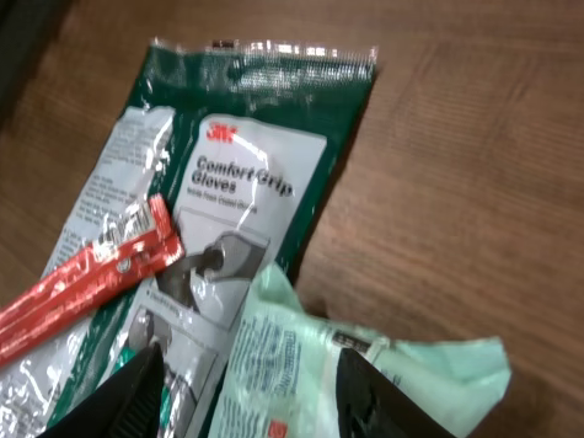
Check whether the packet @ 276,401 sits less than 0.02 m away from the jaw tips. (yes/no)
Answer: no
